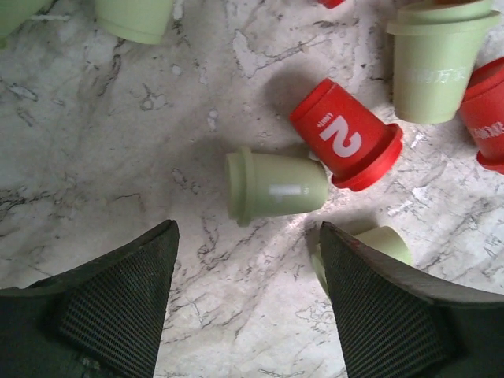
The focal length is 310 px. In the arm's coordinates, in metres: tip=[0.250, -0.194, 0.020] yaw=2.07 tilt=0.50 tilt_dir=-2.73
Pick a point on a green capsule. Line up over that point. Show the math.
Green capsule: at (276, 188)
Going straight down, the gripper lands at: (238, 212)
Gap right in the picture ≈ 0.016 m
Gap up in the picture ≈ 0.025 m
Picture right, in the arm's axes = (cos(yaw), sin(yaw)) = (cos(2.07), sin(2.07)) = (-0.479, 0.878)
Picture up, in the arm's axes = (-sin(yaw), cos(yaw)) = (-0.878, -0.479)
Move = gap right × picture right + gap up × picture up = 0.016 × (-0.479, 0.878) + 0.025 × (-0.878, -0.479) = (-0.030, 0.002) m
Goal = tip + move = (0.250, -0.194) + (-0.030, 0.002) = (0.220, -0.192) m
Distance to move = √((-0.030)² + 0.002²) = 0.030 m
Lined up already (within 0.02 m)? 0.030 ≥ 0.02, so no
